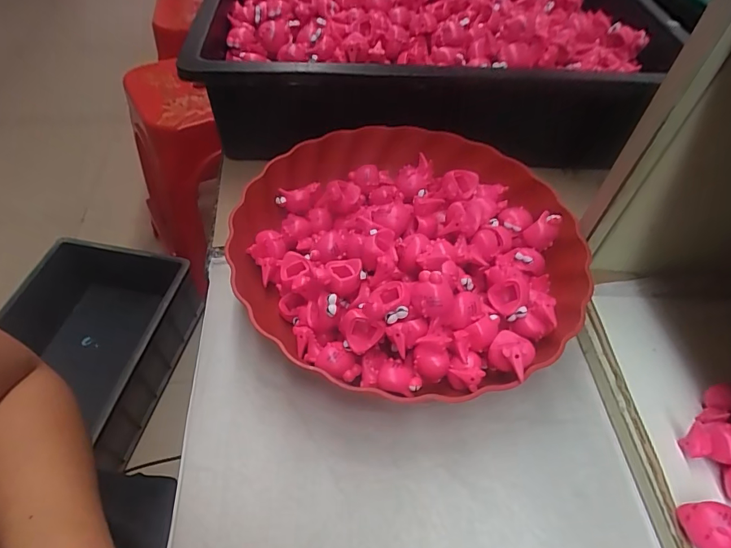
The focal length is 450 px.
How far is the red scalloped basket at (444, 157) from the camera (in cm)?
32.6
